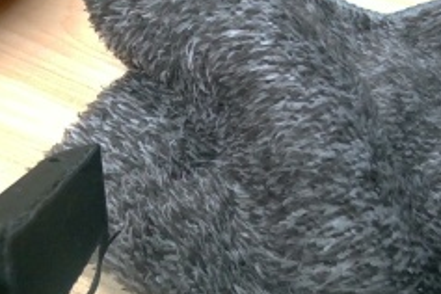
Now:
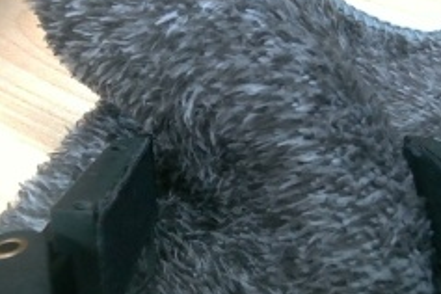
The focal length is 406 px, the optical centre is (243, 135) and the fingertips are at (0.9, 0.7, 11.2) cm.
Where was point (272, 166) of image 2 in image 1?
[249, 88]
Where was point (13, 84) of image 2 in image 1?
[60, 67]
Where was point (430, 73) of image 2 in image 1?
[387, 43]
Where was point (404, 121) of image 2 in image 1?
[370, 73]
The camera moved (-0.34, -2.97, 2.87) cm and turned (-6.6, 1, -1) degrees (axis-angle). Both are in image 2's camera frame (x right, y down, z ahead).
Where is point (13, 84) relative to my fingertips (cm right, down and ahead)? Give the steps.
In image 1: (60, 67)
Lens distortion: small
Corrected for the turn = (60, 67) rotated by (6.6, -1, 1) degrees = (48, 14)
Shift in y = 14 - 84 = -70 px
Pixels from centre = 14 - 135 = -121 px
Depth = (focal length · move down - pixels from centre · move ahead) / shift = (406 · (-2.97) - (-121) · 2.87) / (-70) = (-1205.82 - (-347.27)) / (-70) = -858.55 / (-70) = 12.3 cm
Right of the camera = (x - centre x) · depth / focal length = (13 - 243) · 12.3 / 406 = -7.0 cm
Down from the camera = (y - centre y) · depth / focal length = (84 - 135) · 12.3 / 406 = -1.5 cm
Offset = (right, down, depth) - fingertips = (-7.0, -1.5, 12.3) - (0.9, 0.7, 11.2) = (-7.9, -2.2, 1.1) cm
Is that point where the fingertips would close? no
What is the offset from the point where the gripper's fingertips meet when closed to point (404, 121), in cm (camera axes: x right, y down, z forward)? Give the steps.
In image 1: (370, 73)
Lens distortion: small
Corrected for the turn = (370, 73) rotated by (6.6, -1, 1) degrees = (367, 27)
Shift in y = 27 - 121 = -94 px
Pixels from centre = 27 - 135 = -108 px
Depth = (focal length · move down - pixels from centre · move ahead) / shift = (406 · (-2.97) - (-108) · 2.87) / (-94) = (-1205.82 - (-309.96)) / (-94) = -895.86 / (-94) = 9.5 cm
Right of the camera = (x - centre x) · depth / focal length = (404 - 243) · 9.5 / 406 = 3.8 cm
Down from the camera = (y - centre y) · depth / focal length = (121 - 135) · 9.5 / 406 = -0.3 cm
Offset = (right, down, depth) - fingertips = (3.8, -0.3, 9.5) - (0.9, 0.7, 11.2) = (2.9, -1.0, -1.7) cm
Is that point where the fingertips would close? maybe
